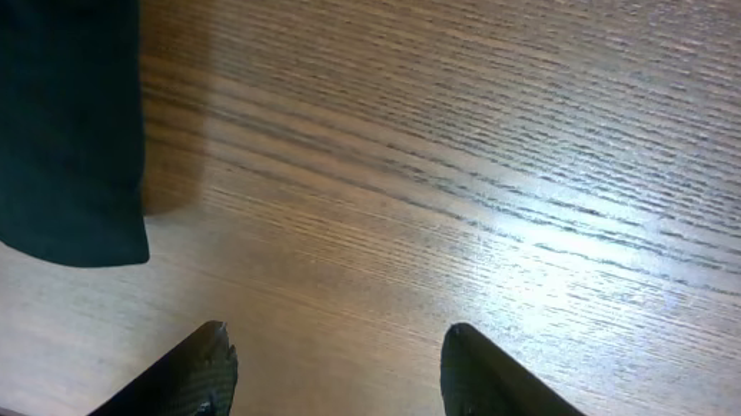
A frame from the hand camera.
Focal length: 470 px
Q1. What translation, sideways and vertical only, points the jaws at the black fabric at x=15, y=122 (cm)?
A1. left by 12.4, up by 1.7

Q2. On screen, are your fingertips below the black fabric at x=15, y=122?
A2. yes

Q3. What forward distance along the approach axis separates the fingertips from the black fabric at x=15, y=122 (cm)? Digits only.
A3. 9.7

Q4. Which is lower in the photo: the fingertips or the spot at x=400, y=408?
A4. the spot at x=400, y=408

